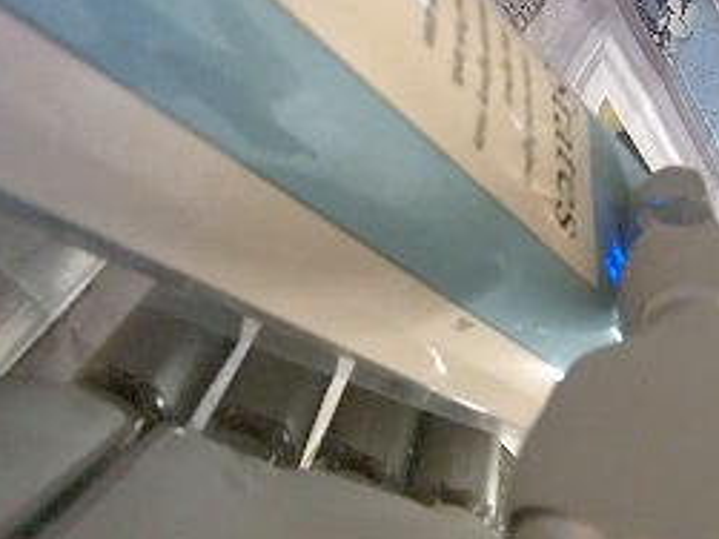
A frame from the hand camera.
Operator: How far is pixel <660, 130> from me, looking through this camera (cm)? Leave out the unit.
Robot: 74.6
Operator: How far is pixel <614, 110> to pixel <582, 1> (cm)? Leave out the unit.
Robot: 11.5
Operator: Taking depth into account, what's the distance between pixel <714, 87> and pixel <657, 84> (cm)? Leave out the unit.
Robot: 9.7
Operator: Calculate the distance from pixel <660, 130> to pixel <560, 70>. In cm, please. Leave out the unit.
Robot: 16.2
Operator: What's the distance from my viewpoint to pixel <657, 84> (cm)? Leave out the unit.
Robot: 74.3
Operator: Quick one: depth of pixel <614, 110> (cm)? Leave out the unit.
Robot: 72.1
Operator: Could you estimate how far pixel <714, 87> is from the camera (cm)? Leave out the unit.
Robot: 77.2
